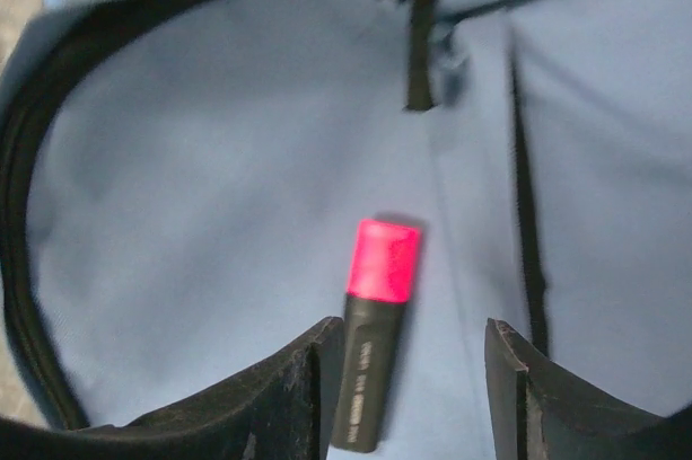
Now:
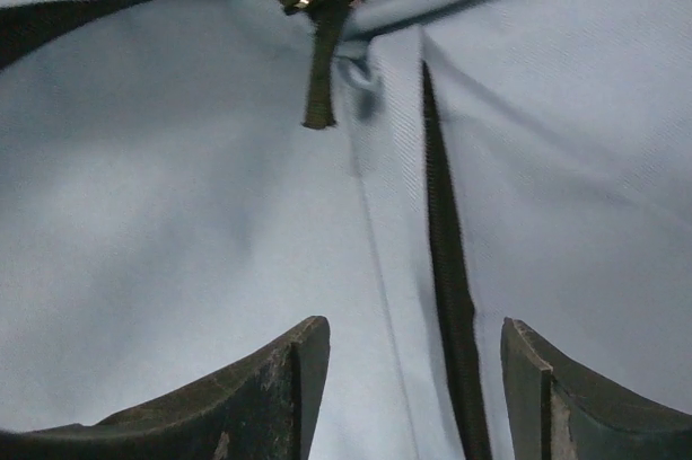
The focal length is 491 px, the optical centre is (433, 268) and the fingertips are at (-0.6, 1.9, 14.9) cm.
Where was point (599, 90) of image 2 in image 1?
[674, 74]
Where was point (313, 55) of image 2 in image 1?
[409, 40]
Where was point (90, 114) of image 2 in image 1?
[193, 89]
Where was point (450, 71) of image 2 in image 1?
[533, 54]
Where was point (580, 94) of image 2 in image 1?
[656, 77]
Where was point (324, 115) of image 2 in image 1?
[426, 100]
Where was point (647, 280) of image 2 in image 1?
out of view
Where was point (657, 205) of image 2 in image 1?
out of view
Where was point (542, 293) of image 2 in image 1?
[610, 268]
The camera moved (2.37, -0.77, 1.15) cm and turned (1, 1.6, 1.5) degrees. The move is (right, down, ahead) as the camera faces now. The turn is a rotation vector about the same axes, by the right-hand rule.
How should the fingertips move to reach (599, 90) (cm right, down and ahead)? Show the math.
Match in image 1: (674, 74)
Lens distortion: small
Without the rotation = (674, 74) rotated by (-1, -1.6, -1.5) degrees = (651, 80)
Disparity in x = 651 - 599 = 52 px
Pixels from centre = 651 - 433 = 218 px
Depth = (focal length * move right - pixels from centre * move ahead) / disparity = (491 * 2.37 - 218 * 1.15) / 52 = (1163.67 - 250.7) / 52 = 912.97 / 52 = 17.6 cm
Right of the camera = (x - centre x) * depth / focal length = (599 - 433) * 17.6 / 491 = 6.0 cm
Down from the camera = (y - centre y) * depth / focal length = (90 - 268) * 17.6 / 491 = -6.4 cm
Offset = (right, down, depth) - fingertips = (6.0, -6.4, 17.6) - (-0.6, 1.9, 14.9) = (6.6, -8.3, 2.7) cm
Between the fingers? no
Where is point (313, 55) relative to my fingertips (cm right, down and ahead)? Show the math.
Match in image 1: (409, 40)
Lens distortion: small
Without the rotation = (409, 40) rotated by (-1, -1.6, -1.5) degrees = (390, 51)
Disparity in x = 390 - 313 = 77 px
Pixels from centre = 390 - 433 = -43 px
Depth = (focal length * move right - pixels from centre * move ahead) / disparity = (491 * 2.37 - (-43) * 1.15) / 77 = (1163.67 - (-49.45)) / 77 = 1213.12 / 77 = 15.8 cm
Right of the camera = (x - centre x) * depth / focal length = (313 - 433) * 15.8 / 491 = -3.9 cm
Down from the camera = (y - centre y) * depth / focal length = (55 - 268) * 15.8 / 491 = -6.9 cm
Offset = (right, down, depth) - fingertips = (-3.9, -6.9, 15.8) - (-0.6, 1.9, 14.9) = (-3.3, -8.8, 0.9) cm
Between the fingers? no
